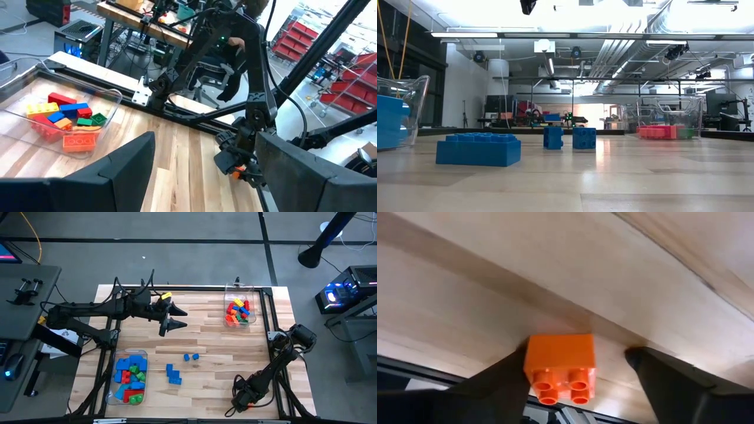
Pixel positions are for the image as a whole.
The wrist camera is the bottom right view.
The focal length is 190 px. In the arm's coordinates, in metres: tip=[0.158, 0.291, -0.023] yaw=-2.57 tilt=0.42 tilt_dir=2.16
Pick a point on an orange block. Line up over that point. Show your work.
Orange block: pixel (560, 366)
Spot straight below the gripper: (587, 350)
Offset right in the picture ≈ -0.015 m
Offset up in the picture ≈ 0.023 m, after correcting for the viewing angle (in raw pixels, the point is below the landing spot)
Picture right, in the arm's axes = (cos(yaw), sin(yaw)) = (cos(-2.57), sin(-2.57)) = (-0.841, -0.541)
Picture up, in the arm's axes = (-sin(yaw), cos(yaw)) = (0.541, -0.841)
Move = offset right × picture right + offset up × picture up = -0.015 × (-0.841, -0.541) + 0.023 × (0.541, -0.841) = (0.025, -0.011) m
Target = tip + move = (0.158, 0.291) + (0.025, -0.011) = (0.183, 0.280) m
Length of the move = √(0.025² + (-0.011)²) = 0.027 m
Lined up to begin with (within 0.02 m)? 0.027 ≥ 0.02, so no
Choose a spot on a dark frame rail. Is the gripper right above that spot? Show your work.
Dark frame rail: pixel (430, 368)
Spot straight below the gripper: (587, 350)
Offset right in the picture ≈ -0.088 m
Offset up in the picture ≈ -0.003 m
Picture right, in the arm's axes = (cos(yaw), sin(yaw)) = (cos(-2.57), sin(-2.57)) = (-0.841, -0.541)
Picture up, in the arm's axes = (-sin(yaw), cos(yaw)) = (0.541, -0.841)
Move = offset right × picture right + offset up × picture up = -0.088 × (-0.841, -0.541) + (-0.003) × (0.541, -0.841) = (0.072, 0.050) m
Target = tip + move = (0.158, 0.291) + (0.072, 0.050) = (0.230, 0.341) m
Length of the move = √(0.072² + 0.050²) = 0.088 m
Lined up (within 0.02 m)? 0.088 ≥ 0.02, so no
